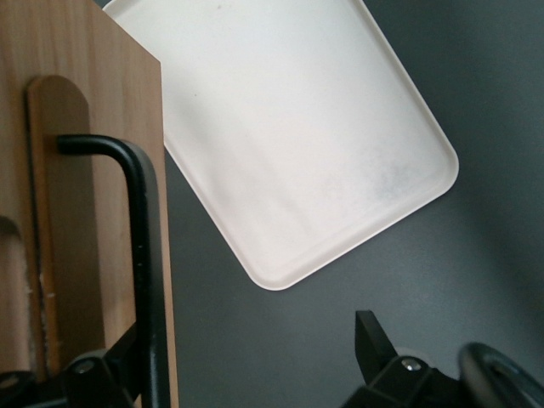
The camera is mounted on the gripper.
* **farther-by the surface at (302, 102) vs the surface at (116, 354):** 10.2 in
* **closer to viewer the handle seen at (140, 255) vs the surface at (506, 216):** The handle seen at (140, 255)
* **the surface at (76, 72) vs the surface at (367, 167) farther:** The surface at (367, 167)
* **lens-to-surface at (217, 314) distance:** 15.7 in
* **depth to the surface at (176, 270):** 15.6 in
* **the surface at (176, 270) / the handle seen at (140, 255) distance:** 11.7 in
